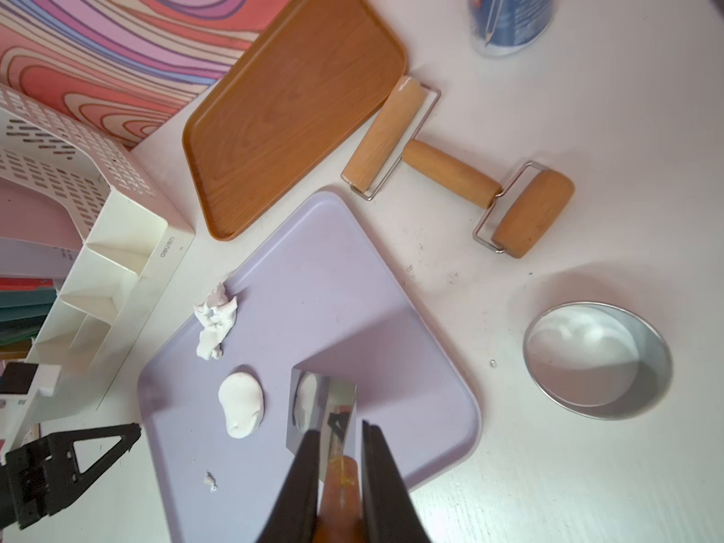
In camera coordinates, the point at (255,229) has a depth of 38 centimeters.
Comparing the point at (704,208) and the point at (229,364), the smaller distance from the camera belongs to the point at (704,208).
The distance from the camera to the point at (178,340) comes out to 40 centimeters.
